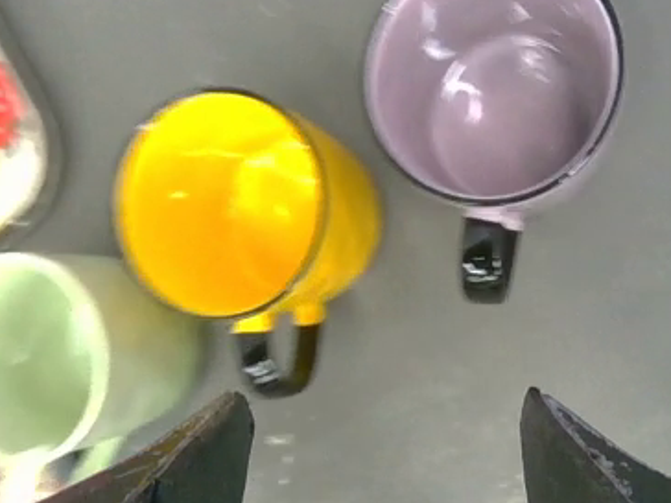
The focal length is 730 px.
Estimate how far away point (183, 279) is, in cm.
29.8
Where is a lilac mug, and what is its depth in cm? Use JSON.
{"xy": [493, 69], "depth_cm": 33.1}
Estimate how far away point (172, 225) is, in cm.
30.7
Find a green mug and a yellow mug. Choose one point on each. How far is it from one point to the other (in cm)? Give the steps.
Green mug: at (17, 360), depth ~ 33.9 cm
Yellow mug: at (235, 212), depth ~ 35.8 cm
Gap in the image plane ~ 12.2 cm
Depth gap = 35.8 - 33.9 = 1.9 cm
Straight-line distance = sqrt(gap in the image plane**2 + depth gap**2) = sqrt(12.2**2 + 1.9**2) = 12.3 cm
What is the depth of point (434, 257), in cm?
34.2
